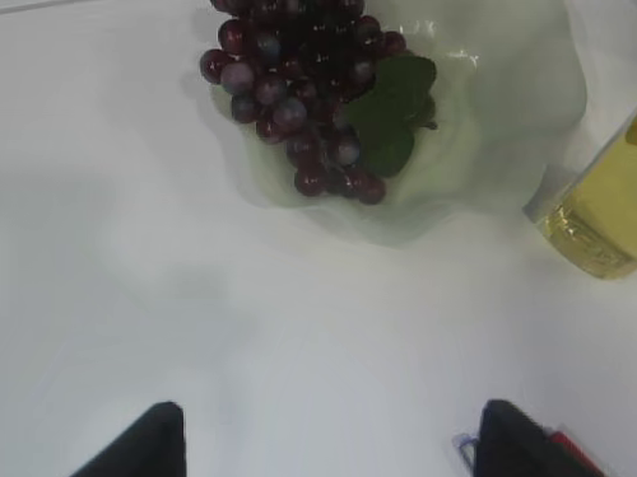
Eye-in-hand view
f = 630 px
forward reach from the fingertips to the grapes located at (x=293, y=71)	282 mm.
the grapes located at (x=293, y=71) left or right of hand	Left.
vertical error from the gripper axis to the grapes located at (x=293, y=71), wrist view	Up: 55 mm.
